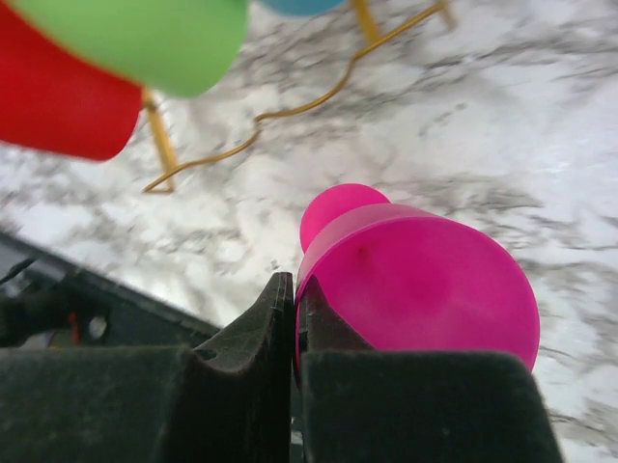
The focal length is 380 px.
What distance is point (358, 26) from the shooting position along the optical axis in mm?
341

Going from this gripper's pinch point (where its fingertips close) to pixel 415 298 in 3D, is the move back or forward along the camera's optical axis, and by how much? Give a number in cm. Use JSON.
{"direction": "forward", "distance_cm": 2.0}

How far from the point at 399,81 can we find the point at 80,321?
53.4cm

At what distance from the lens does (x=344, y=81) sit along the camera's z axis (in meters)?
0.35

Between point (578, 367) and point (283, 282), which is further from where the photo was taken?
point (578, 367)

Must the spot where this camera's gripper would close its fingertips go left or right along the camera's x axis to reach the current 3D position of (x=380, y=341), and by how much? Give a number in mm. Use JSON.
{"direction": "right", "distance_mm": 36}

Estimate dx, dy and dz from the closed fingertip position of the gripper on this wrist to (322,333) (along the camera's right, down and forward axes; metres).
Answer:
(0.008, 0.003, -0.062)

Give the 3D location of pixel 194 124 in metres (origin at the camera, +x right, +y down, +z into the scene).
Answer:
(-0.134, -0.125, 0.432)

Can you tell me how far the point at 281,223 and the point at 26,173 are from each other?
18.27 inches

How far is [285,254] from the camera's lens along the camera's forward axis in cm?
39.4

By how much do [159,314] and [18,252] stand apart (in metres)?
0.32

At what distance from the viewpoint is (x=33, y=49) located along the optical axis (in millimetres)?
171

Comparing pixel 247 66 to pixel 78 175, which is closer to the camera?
pixel 247 66

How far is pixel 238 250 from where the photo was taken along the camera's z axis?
1.377 ft

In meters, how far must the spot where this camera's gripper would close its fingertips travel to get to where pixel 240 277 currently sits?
0.28

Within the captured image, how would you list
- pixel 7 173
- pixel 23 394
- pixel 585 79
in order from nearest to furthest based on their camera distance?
pixel 23 394
pixel 585 79
pixel 7 173

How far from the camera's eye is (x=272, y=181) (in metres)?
0.39

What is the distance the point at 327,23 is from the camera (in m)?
0.35

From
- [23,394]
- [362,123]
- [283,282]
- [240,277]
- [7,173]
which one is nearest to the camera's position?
[23,394]

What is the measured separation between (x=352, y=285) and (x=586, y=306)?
0.22 meters

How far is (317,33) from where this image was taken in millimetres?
359

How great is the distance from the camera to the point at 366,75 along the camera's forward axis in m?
0.34

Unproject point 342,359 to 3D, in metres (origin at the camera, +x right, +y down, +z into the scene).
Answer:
(0.003, 0.011, 0.034)

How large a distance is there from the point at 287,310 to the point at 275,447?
39 millimetres

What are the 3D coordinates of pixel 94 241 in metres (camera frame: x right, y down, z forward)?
(-0.306, 0.010, 0.527)

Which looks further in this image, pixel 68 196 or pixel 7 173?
pixel 7 173

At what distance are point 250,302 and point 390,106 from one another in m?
0.25
